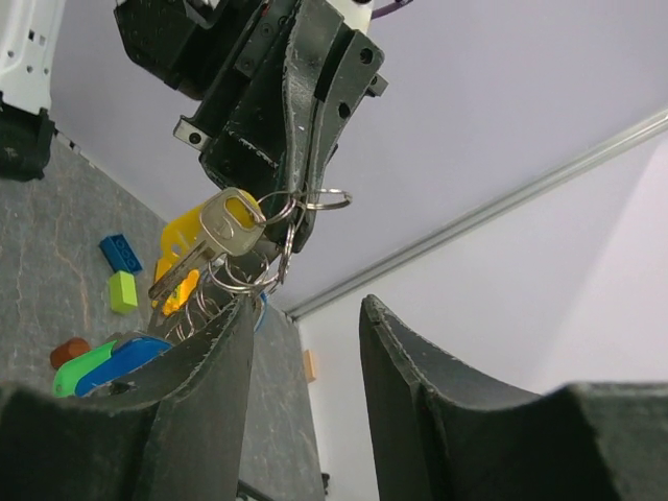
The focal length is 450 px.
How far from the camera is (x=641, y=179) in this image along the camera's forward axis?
2.964ft

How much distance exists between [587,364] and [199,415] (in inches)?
32.86

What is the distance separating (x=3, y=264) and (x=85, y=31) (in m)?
0.375

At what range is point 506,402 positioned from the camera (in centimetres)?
6.3

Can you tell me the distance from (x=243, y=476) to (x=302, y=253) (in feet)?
1.627

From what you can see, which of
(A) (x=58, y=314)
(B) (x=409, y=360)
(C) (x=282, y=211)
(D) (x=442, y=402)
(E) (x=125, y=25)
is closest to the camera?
(D) (x=442, y=402)

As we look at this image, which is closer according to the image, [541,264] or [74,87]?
[74,87]

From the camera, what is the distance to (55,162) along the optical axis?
62.7cm

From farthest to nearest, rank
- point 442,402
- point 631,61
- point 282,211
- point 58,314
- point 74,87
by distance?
point 631,61 > point 74,87 > point 58,314 > point 282,211 > point 442,402

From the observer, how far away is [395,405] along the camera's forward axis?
8.3 cm

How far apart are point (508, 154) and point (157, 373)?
3.177 feet

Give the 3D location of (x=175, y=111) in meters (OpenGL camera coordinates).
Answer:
(-0.267, 0.235, -0.746)

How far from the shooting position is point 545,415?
0.125ft

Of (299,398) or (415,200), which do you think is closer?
(299,398)

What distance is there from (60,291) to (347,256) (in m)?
0.641

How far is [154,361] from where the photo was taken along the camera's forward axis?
88mm

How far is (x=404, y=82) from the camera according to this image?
78.9 cm

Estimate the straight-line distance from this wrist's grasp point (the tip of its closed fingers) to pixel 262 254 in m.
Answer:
0.032

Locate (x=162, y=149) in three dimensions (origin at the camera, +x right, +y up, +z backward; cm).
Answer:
(-30.7, 18.0, -78.9)

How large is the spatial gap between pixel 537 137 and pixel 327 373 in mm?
662

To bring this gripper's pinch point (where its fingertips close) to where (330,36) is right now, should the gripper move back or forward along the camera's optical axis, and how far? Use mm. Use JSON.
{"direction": "forward", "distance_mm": 65}

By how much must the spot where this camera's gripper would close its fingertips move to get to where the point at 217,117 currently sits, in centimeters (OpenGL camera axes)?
(-5.2, 8.7, -8.5)

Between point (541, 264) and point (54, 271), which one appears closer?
point (54, 271)

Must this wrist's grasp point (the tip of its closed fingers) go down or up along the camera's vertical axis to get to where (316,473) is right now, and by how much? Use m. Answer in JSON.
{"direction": "down", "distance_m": 0.398}

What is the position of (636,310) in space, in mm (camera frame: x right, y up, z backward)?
(504, -100, -774)

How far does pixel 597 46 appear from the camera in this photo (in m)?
0.813

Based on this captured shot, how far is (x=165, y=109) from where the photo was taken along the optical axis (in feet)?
2.433
